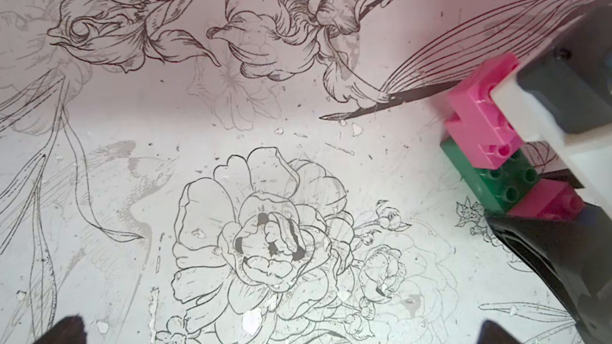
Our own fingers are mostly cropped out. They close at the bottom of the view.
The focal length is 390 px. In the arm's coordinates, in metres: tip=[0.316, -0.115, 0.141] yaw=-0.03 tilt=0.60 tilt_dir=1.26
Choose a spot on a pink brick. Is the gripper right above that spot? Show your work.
Pink brick: at (481, 117)
Where the gripper would land: (239, 242)
Error right in the picture ~ 0.116 m
Error up in the picture ~ 0.062 m
Picture right, in the arm's axes = (cos(yaw), sin(yaw)) = (cos(-0.03), sin(-0.03)) = (1.000, -0.030)
Picture up, in the arm's axes = (-sin(yaw), cos(yaw)) = (0.030, 1.000)
Move = error right * picture right + error up * picture up = 0.116 * (1.000, -0.030) + 0.062 * (0.030, 1.000) = (0.118, 0.059) m
New position = tip + move = (0.316, -0.115) + (0.118, 0.059) = (0.434, -0.056) m
Distance to move = sqrt(0.118**2 + 0.059**2) = 0.132 m
Lined up (within 0.02 m)? 0.132 >= 0.02, so no
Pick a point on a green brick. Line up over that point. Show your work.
Green brick: at (495, 184)
Where the gripper would land: (239, 242)
Error right in the picture ~ 0.144 m
Error up in the picture ~ 0.029 m
Picture right, in the arm's axes = (cos(yaw), sin(yaw)) = (cos(-0.03), sin(-0.03)) = (1.000, -0.030)
Picture up, in the arm's axes = (-sin(yaw), cos(yaw)) = (0.030, 1.000)
Move = error right * picture right + error up * picture up = 0.144 * (1.000, -0.030) + 0.029 * (0.030, 1.000) = (0.145, 0.025) m
New position = tip + move = (0.316, -0.115) + (0.145, 0.025) = (0.461, -0.090) m
Distance to move = sqrt(0.145**2 + 0.025**2) = 0.147 m
Already lined up (within 0.02 m)? 0.147 >= 0.02, so no
